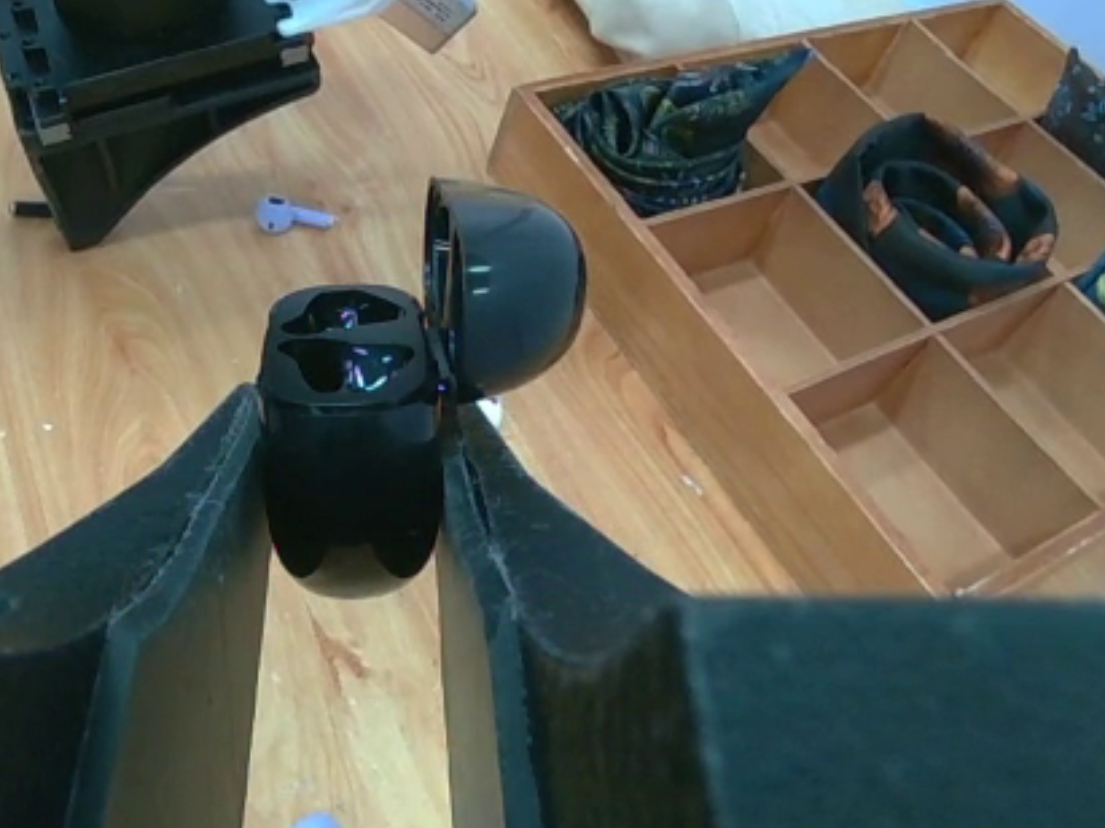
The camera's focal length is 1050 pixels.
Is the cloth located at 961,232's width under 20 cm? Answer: yes
